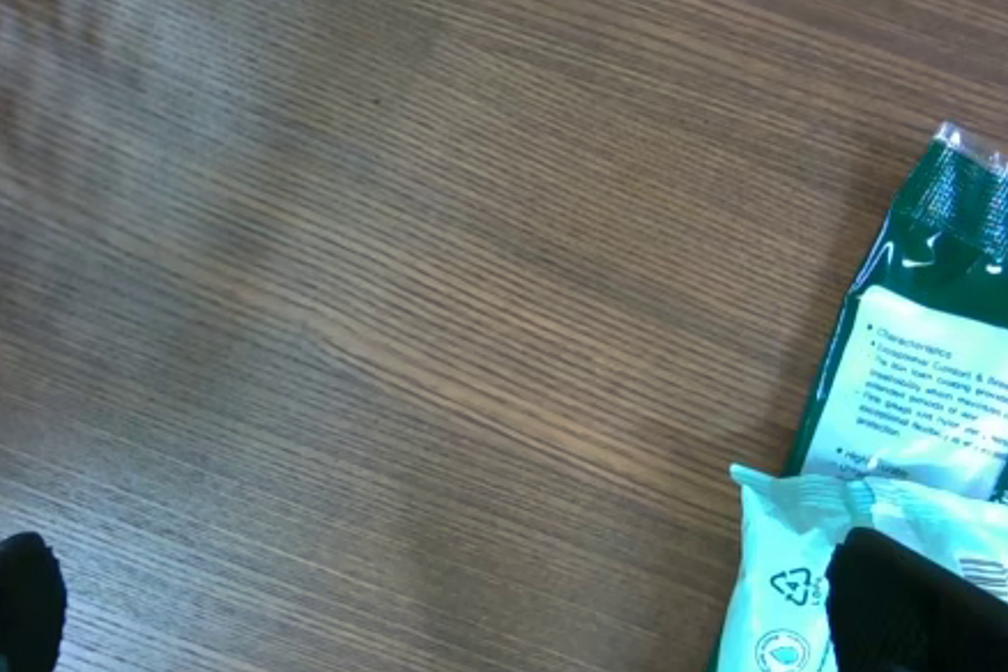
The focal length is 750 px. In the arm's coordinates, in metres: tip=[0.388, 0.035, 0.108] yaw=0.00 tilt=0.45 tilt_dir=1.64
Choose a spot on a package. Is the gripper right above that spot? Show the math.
Package: at (993, 541)
Going straight down, the gripper lands at: (461, 427)
Offset right in the picture ≈ 0.136 m
Offset up in the picture ≈ -0.023 m
Picture right, in the arm's axes = (cos(yaw), sin(yaw)) = (cos(0.00), sin(0.00)) = (1.000, 0.000)
Picture up, in the arm's axes = (-sin(yaw), cos(yaw)) = (0.000, 1.000)
Move = offset right · picture right + offset up · picture up = 0.136 · (1.000, 0.000) + (-0.023) · (0.000, 1.000) = (0.136, -0.023) m
Goal = tip + move = (0.388, 0.035) + (0.136, -0.023) = (0.524, 0.012) m
Length of the move = √(0.136² + (-0.023)²) = 0.138 m
Lined up (within 0.02 m)? 0.138 ≥ 0.02, so no
